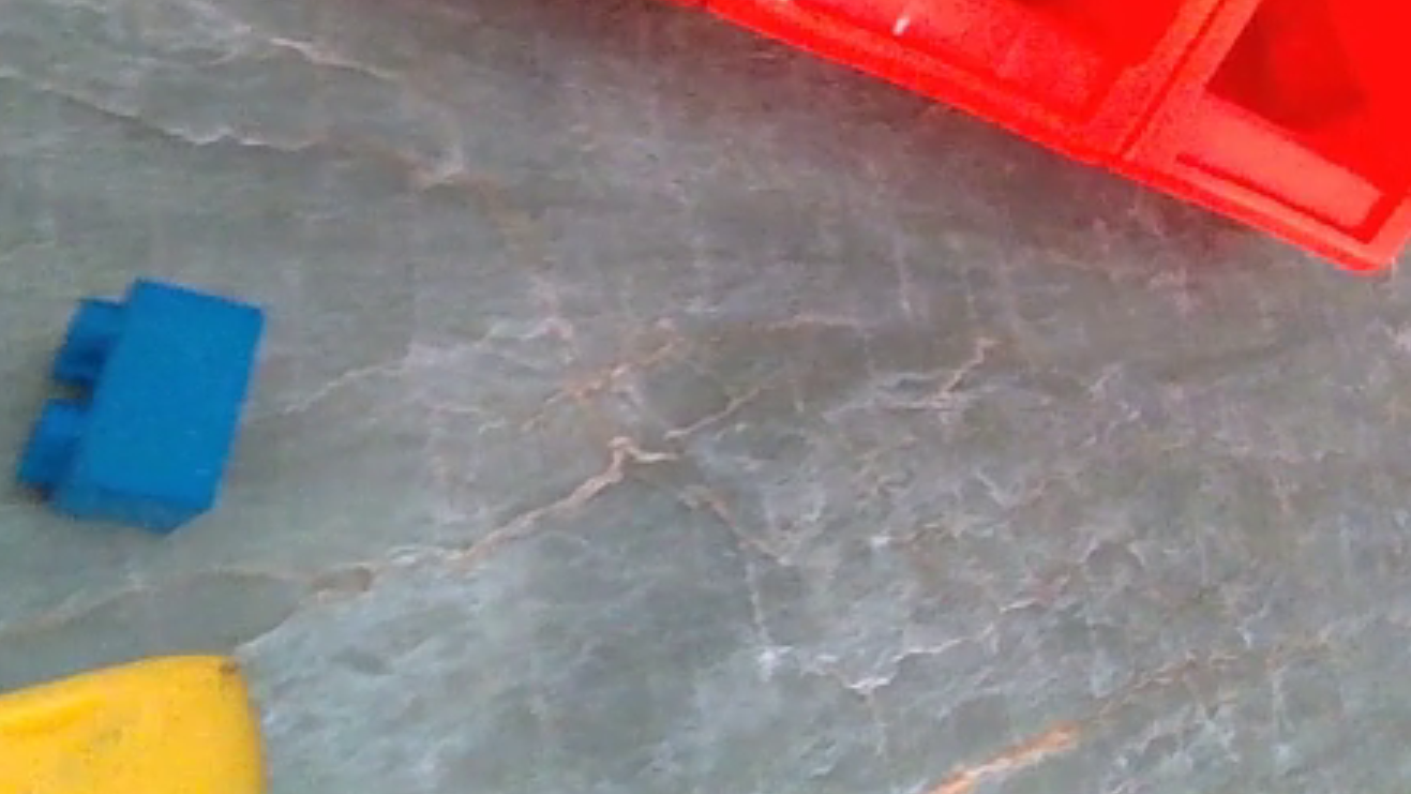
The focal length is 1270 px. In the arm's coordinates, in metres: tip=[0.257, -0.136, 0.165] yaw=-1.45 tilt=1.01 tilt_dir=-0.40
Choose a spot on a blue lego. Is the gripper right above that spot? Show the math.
Blue lego: pixel (162, 358)
Where the gripper would land: (294, 729)
Error right in the image ≈ -0.034 m
Error up in the image ≈ 0.050 m
Image right, in the arm's axes = (cos(yaw), sin(yaw)) = (cos(-1.45), sin(-1.45)) = (0.121, -0.993)
Image up, in the arm's axes = (-sin(yaw), cos(yaw)) = (0.993, 0.121)
Move = error right × image right + error up × image up = -0.034 × (0.121, -0.993) + 0.050 × (0.993, 0.121) = (0.046, 0.040) m
Goal = tip + move = (0.257, -0.136) + (0.046, 0.040) = (0.303, -0.096) m
Distance to move = √(0.046² + 0.040²) = 0.061 m
Lined up (within 0.02 m)? 0.061 ≥ 0.02, so no
